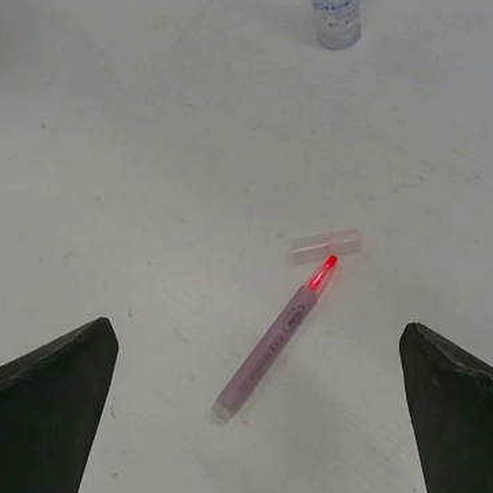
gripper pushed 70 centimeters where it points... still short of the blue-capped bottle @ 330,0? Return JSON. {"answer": false}
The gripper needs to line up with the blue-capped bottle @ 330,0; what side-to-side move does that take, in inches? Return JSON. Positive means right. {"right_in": 1.5}
